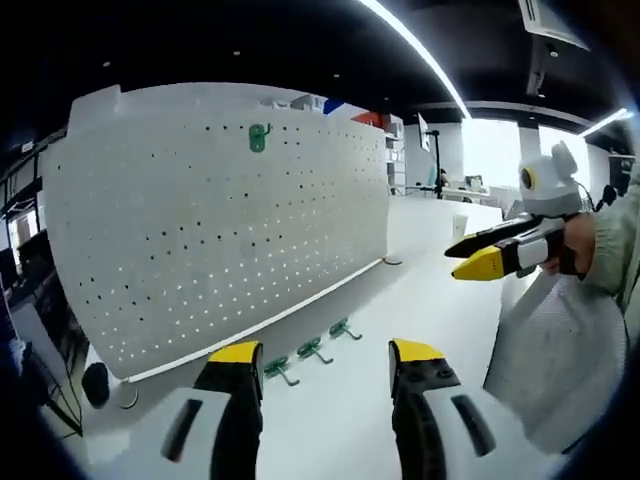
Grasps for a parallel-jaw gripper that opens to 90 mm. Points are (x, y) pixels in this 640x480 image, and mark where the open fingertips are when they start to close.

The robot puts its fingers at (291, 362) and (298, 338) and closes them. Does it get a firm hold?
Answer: No

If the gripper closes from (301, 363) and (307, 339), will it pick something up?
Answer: Yes

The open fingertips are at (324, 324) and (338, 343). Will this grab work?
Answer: Yes

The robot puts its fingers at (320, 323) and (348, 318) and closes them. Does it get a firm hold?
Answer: No

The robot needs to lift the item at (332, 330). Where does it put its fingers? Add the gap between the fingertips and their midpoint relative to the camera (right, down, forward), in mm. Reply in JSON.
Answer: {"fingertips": [[324, 333], [353, 327]], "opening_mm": 51, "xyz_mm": [26, 142, 330]}

